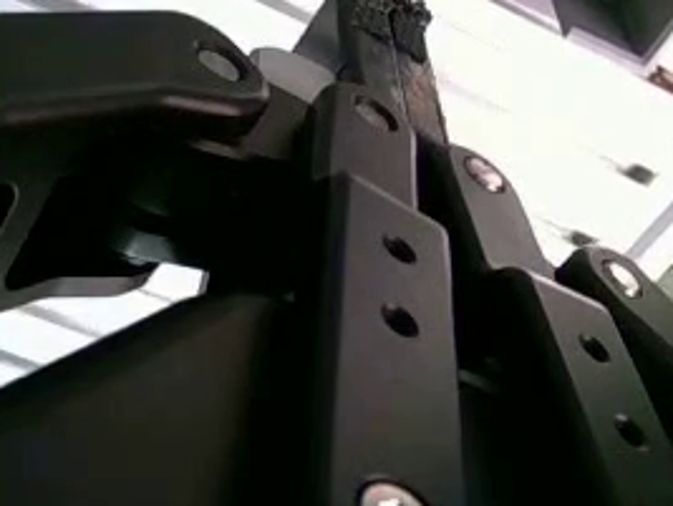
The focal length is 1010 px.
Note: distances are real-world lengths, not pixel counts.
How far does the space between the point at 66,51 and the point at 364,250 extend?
38 millimetres

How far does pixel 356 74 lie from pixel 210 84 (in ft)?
0.123

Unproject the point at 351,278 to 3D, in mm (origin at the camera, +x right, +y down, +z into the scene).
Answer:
(1, 2, 92)

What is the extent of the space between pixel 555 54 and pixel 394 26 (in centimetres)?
23.9

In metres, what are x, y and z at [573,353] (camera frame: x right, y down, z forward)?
(0.024, 0.010, 0.102)

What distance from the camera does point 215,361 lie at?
8.6 cm

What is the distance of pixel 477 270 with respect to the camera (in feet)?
0.388

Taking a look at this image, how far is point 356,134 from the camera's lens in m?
0.122

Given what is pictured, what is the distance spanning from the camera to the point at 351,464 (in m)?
0.072

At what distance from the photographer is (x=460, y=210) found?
0.417 ft

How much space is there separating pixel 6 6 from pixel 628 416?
1.102 ft

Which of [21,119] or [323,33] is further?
[323,33]

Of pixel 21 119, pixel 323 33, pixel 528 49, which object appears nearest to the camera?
pixel 21 119

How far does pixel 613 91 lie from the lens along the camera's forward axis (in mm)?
399

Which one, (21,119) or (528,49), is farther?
(528,49)

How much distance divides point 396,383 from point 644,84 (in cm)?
34.3

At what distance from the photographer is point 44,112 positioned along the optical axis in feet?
0.314

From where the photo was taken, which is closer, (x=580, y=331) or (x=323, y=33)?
(x=580, y=331)

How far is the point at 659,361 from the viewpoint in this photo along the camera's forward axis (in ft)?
0.393

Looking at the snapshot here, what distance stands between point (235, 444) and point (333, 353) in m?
0.011

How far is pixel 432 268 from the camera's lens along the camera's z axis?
4.05 inches

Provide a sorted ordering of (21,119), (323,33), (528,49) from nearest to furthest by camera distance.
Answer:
1. (21,119)
2. (323,33)
3. (528,49)

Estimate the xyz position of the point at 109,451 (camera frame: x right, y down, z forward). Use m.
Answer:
(-0.017, 0.015, 0.072)
